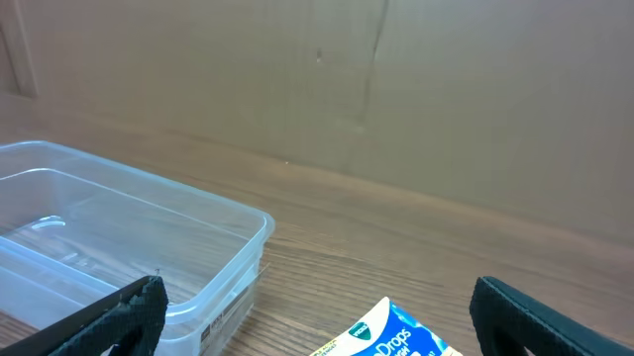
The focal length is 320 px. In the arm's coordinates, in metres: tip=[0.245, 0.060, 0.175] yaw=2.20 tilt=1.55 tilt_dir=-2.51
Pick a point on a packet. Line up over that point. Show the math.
Packet: pixel (388, 334)
Where the gripper would land: below the image
Gap right in the image ≈ 0.086 m
Gap up in the image ≈ 0.118 m
Image right, in the arm's axes = (cos(yaw), sin(yaw)) = (cos(2.20), sin(2.20)) = (-0.589, 0.808)
Image up, in the arm's axes = (-sin(yaw), cos(yaw)) = (-0.808, -0.589)
Move = gap right × image right + gap up × image up = 0.086 × (-0.589, 0.808) + 0.118 × (-0.808, -0.589) = (-0.146, 0.000) m
Goal = tip + move = (0.245, 0.060) + (-0.146, 0.000) = (0.099, 0.060) m
Distance to move = √((-0.146)² + 0.000²) = 0.146 m
Lined up before moving (within 0.02 m)? 0.146 ≥ 0.02, so no
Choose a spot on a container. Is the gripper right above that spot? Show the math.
Container: pixel (106, 225)
Where the gripper would land: below the image
Gap right in the image ≈ -0.223 m
Gap up in the image ≈ 0.239 m
Image right, in the arm's axes = (cos(yaw), sin(yaw)) = (cos(2.20), sin(2.20)) = (-0.589, 0.808)
Image up, in the arm's axes = (-sin(yaw), cos(yaw)) = (-0.808, -0.589)
Move = gap right × image right + gap up × image up = -0.223 × (-0.589, 0.808) + 0.239 × (-0.808, -0.589) = (-0.062, -0.321) m
Goal = tip + move = (0.245, 0.060) + (-0.062, -0.321) = (0.183, -0.261) m
Distance to move = √((-0.062)² + (-0.321)²) = 0.327 m
Lined up (within 0.02 m)? 0.327 ≥ 0.02, so no
